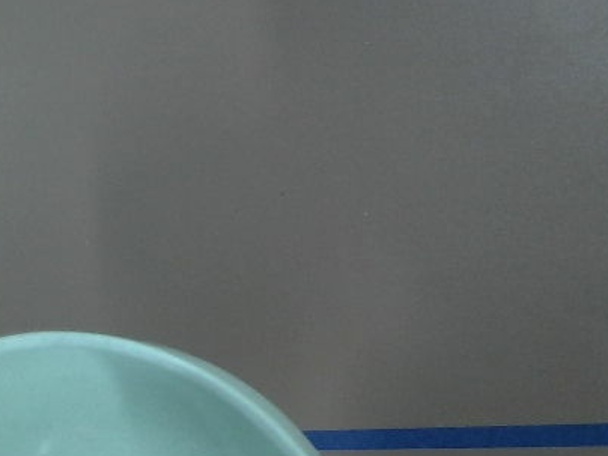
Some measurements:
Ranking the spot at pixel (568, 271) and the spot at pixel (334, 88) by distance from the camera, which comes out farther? The more distant is the spot at pixel (334, 88).
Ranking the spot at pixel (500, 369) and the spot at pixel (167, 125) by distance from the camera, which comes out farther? The more distant is the spot at pixel (167, 125).
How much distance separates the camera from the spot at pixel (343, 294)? Somewhere near 35.7 cm.
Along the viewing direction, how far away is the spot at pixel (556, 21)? 34.0 cm or so.
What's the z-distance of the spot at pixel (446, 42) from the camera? 35.7 cm or so.
